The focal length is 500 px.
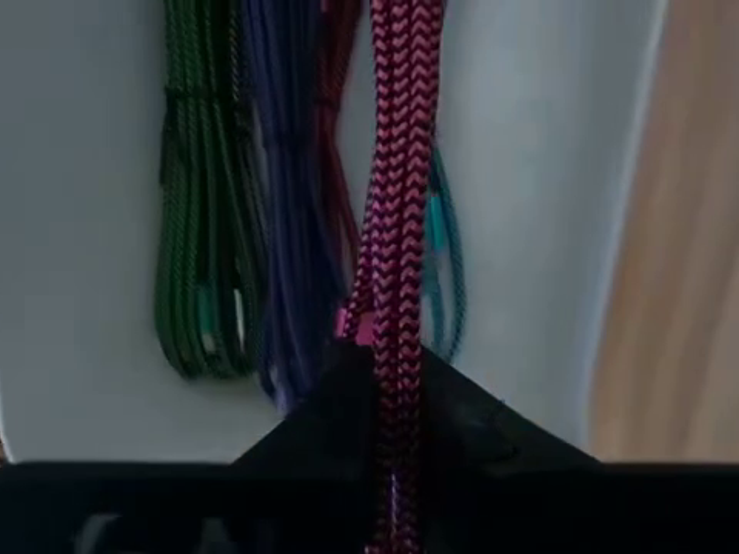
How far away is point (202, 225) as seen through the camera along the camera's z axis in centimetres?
15.5

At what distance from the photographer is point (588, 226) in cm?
15.4

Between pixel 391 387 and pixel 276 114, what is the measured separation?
95mm

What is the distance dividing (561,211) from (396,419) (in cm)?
9.8

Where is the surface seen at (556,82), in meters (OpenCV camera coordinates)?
(0.054, -0.056, 0.147)

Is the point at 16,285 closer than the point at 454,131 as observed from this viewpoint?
Yes

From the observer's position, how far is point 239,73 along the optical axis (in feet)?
0.489

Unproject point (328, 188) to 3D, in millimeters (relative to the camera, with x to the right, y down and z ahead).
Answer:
(-13, -27, 154)

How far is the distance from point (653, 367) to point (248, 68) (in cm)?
15.5

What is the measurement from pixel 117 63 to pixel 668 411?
7.62 inches

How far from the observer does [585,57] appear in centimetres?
14.4

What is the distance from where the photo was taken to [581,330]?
6.34 inches

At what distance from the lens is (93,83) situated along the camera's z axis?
0.406 ft

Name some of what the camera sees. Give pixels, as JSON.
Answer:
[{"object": "magenta braided cable", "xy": [401, 183]}]

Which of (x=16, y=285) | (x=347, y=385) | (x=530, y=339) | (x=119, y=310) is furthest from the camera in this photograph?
(x=530, y=339)

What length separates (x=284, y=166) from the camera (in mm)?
148

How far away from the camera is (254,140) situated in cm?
15.6

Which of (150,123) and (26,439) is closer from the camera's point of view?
(26,439)
